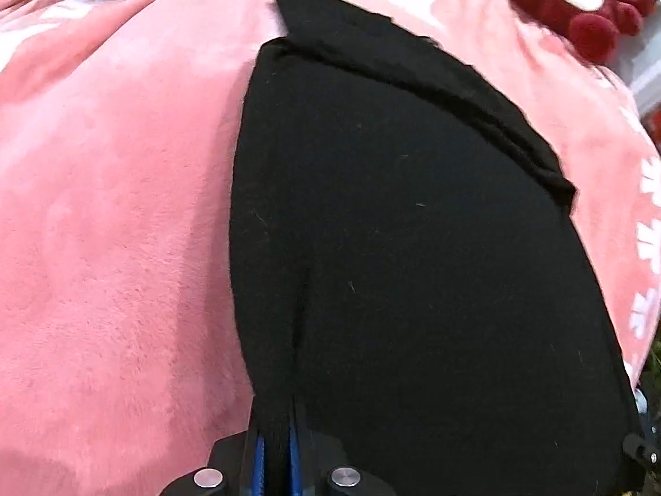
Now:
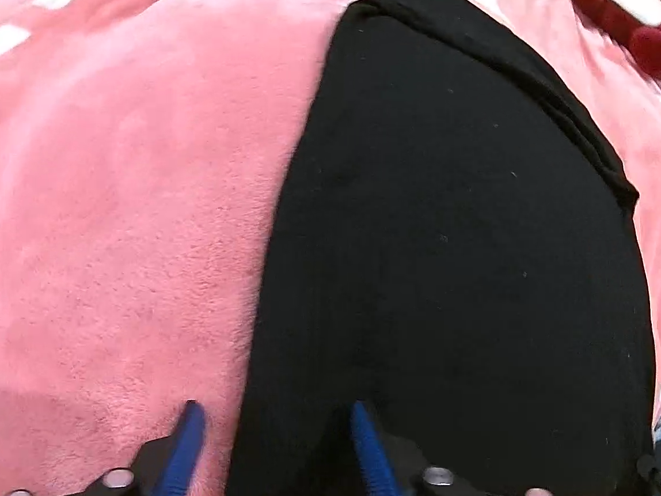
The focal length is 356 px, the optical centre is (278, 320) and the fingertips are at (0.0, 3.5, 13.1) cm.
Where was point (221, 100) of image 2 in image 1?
[134, 180]
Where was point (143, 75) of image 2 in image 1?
[66, 156]
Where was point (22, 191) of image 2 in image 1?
out of view
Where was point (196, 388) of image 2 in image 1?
[134, 448]
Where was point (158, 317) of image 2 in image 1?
[97, 392]
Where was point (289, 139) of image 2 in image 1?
[196, 213]
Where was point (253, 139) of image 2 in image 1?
[163, 218]
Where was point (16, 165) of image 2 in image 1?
out of view
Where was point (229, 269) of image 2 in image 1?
[148, 345]
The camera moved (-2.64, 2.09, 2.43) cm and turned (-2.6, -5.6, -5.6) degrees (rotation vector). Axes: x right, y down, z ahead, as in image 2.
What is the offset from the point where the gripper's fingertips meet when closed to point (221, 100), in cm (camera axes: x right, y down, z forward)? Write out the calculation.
In image 1: (134, 180)
Lens distortion: too large to triangulate
Depth by eye ≈ 16.5 cm
Right of the camera ≈ -3.1 cm
Down from the camera ≈ -11.9 cm
From the fingertips = (right, down, depth) - fingertips = (-3.1, -11.9, 16.5) - (0.0, 3.5, 13.1) = (-3.1, -15.4, 3.4) cm
Would the fingertips close on that exact spot? no
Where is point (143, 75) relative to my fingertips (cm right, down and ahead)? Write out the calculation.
In image 1: (66, 156)
Lens distortion: too large to triangulate
Depth by eye ≈ 16.5 cm
Right of the camera ≈ -8.1 cm
Down from the camera ≈ -14.7 cm
From the fingertips = (right, down, depth) - fingertips = (-8.1, -14.7, 16.5) - (0.0, 3.5, 13.1) = (-8.1, -18.2, 3.4) cm
Would the fingertips close on that exact spot? no
